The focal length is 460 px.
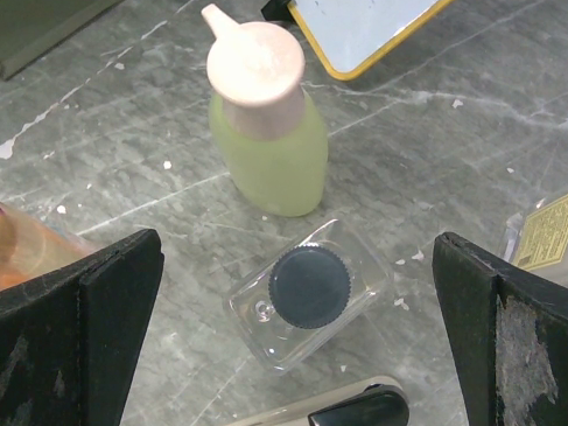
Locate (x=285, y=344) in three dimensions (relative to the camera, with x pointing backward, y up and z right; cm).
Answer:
(-20.7, -5.8, 0.1)

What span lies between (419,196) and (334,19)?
0.561 feet

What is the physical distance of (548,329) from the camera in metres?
0.078

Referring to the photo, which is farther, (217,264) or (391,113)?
(391,113)

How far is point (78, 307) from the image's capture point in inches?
3.91

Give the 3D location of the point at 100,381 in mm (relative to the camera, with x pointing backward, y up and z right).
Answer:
(-110, -38, -42)

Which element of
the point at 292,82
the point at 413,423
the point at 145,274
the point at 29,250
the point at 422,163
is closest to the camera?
the point at 145,274

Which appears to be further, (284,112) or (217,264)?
(217,264)

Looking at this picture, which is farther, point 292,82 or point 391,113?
point 391,113

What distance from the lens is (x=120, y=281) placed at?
119mm

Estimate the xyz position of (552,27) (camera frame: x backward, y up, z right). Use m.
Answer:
(-0.423, 0.183, 0.265)

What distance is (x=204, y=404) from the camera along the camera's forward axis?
356mm

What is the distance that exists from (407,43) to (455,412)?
1.060 feet

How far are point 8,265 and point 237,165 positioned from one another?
135 millimetres

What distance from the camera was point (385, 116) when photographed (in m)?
0.407

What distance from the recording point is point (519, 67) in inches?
16.28

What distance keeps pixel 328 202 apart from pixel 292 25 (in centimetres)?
18.1

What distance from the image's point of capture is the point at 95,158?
410mm

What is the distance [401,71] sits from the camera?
41.7 cm

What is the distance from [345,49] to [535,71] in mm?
189

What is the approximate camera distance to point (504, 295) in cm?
9.6

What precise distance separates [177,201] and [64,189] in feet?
0.324

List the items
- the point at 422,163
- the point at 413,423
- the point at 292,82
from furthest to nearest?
the point at 422,163
the point at 413,423
the point at 292,82
